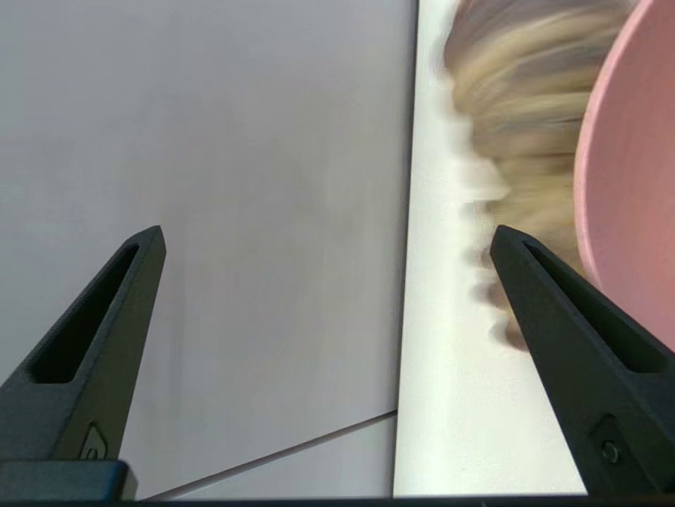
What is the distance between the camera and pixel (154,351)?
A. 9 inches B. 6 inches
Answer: B. 6 inches
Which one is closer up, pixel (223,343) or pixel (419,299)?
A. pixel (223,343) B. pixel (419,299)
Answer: A. pixel (223,343)
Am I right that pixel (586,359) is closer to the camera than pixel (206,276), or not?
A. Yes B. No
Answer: A. Yes
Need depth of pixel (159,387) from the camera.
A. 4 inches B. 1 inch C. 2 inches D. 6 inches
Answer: D. 6 inches
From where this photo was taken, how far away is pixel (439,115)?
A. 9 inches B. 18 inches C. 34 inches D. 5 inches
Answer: A. 9 inches
